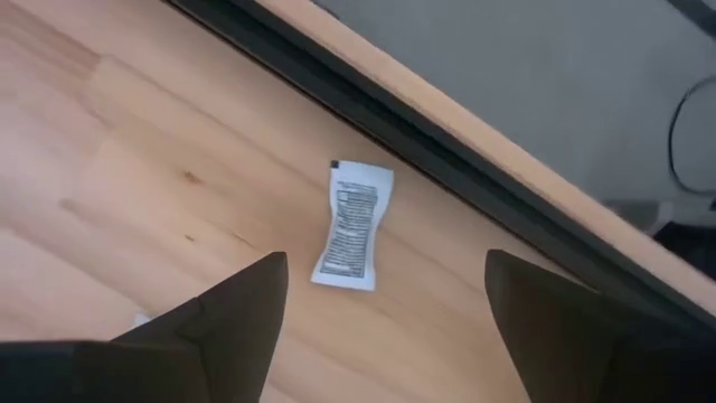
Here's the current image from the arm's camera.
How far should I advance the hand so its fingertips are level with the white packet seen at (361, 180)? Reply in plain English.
To be level with the white packet seen at (361, 180), the gripper must still advance 76 mm.
